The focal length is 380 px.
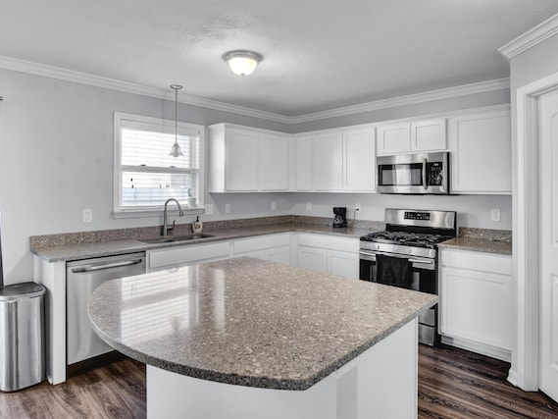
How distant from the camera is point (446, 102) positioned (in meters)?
3.90

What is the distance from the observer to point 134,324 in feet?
4.30

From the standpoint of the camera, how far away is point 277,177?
4.81 metres

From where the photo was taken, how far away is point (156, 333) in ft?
4.04

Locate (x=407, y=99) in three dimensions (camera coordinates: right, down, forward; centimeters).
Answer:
(142, -121, 414)

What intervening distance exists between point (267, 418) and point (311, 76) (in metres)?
2.91

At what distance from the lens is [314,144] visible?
186 inches

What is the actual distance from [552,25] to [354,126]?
2.18m

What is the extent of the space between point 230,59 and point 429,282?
2506mm

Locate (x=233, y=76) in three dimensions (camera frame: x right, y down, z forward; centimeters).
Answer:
(-41, -121, 342)

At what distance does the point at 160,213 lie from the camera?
13.1 feet

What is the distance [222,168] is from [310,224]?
1.58 m

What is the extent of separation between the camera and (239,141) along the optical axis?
436 cm

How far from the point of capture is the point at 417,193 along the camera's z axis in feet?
12.5

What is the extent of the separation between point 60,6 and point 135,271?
6.48 ft

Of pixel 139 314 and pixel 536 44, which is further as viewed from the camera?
pixel 536 44

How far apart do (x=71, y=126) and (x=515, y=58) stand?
3.59 metres

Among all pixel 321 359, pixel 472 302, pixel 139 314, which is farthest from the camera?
pixel 472 302

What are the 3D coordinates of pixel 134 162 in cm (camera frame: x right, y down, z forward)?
(-146, -48, 383)

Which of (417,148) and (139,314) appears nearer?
(139,314)

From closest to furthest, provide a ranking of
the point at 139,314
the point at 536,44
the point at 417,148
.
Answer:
the point at 139,314 < the point at 536,44 < the point at 417,148

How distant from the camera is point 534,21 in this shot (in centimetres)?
229

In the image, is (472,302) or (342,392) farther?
(472,302)
